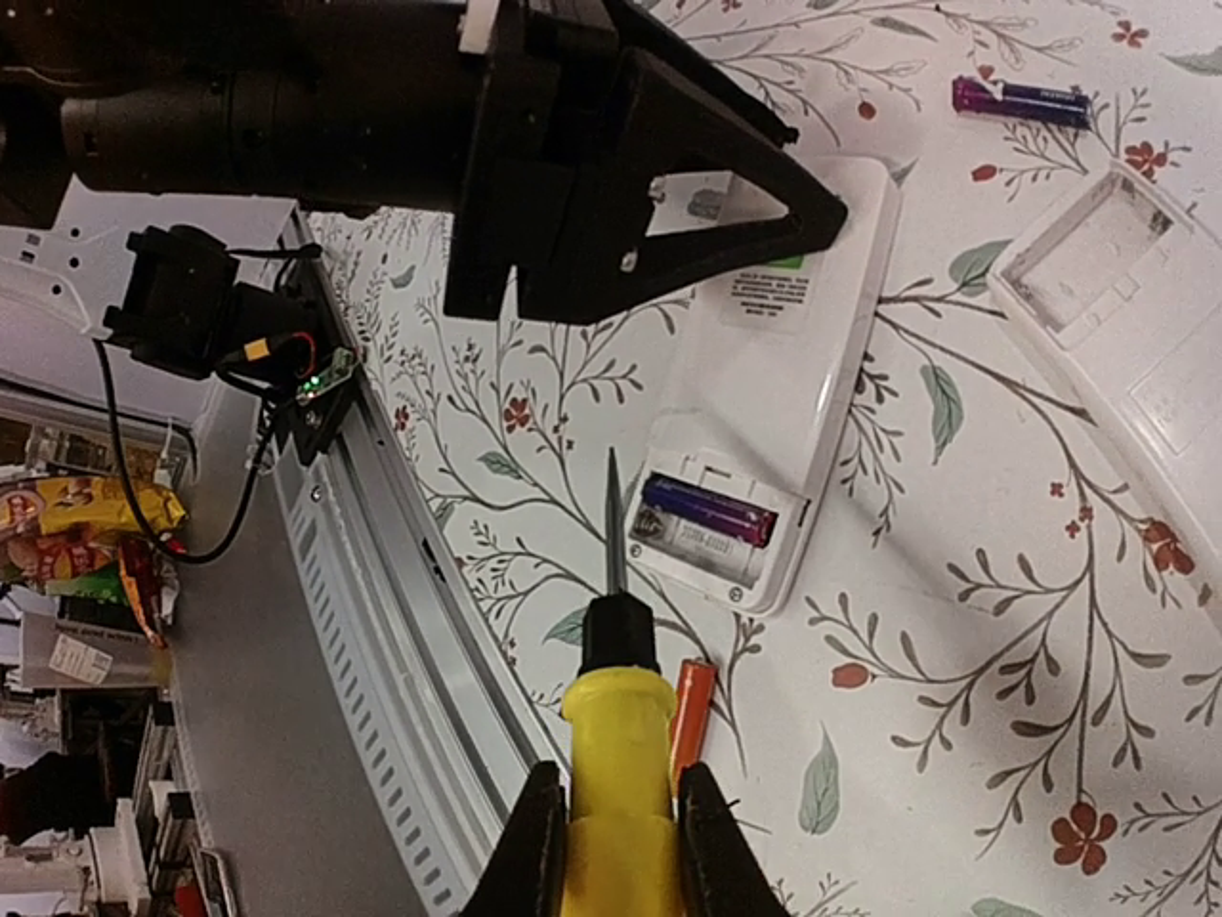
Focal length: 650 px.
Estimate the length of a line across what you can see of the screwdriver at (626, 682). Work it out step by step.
True span ≈ 1.5 cm
Endpoints: (573, 682), (667, 682)
Span in pixels = 667 - 573 = 94 px
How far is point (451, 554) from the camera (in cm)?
27.8
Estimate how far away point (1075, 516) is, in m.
0.130
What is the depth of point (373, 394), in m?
0.354
